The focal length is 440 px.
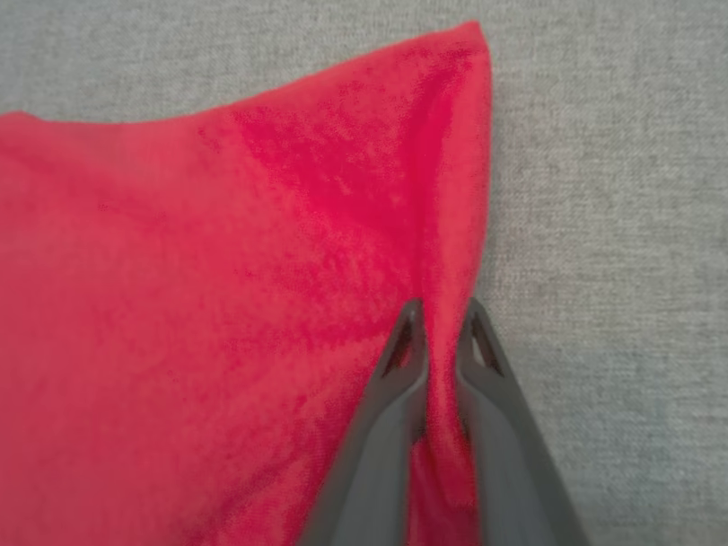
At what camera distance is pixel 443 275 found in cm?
9.4

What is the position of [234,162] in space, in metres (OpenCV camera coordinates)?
(-0.033, -0.029, 0.120)

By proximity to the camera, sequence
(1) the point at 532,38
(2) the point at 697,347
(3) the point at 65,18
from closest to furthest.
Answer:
(2) the point at 697,347, (1) the point at 532,38, (3) the point at 65,18

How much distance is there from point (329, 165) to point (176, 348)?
0.059 m

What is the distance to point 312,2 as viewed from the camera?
5.18 inches

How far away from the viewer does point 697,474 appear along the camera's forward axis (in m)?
0.087

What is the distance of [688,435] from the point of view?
0.088 meters

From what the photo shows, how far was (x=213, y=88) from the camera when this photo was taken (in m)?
0.134

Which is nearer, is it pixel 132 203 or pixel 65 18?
pixel 132 203

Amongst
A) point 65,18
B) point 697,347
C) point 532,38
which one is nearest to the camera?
point 697,347

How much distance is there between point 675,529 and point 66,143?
0.182m

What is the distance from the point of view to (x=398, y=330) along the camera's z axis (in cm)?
8.9

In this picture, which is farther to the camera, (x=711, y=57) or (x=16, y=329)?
(x=16, y=329)

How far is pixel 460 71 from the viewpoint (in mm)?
101

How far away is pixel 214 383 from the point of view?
11.2cm

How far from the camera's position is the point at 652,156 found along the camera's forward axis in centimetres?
9.9

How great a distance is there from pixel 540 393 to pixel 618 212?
1.85 inches

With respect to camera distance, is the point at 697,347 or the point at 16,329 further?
the point at 16,329

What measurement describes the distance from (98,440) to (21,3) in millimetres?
154

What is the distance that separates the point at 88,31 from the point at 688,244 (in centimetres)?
18.8

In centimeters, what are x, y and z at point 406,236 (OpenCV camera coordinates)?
(1.0, -0.9, 10.5)

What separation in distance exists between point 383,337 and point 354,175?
40 mm

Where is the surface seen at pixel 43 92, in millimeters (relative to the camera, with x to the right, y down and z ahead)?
(-102, -58, 150)
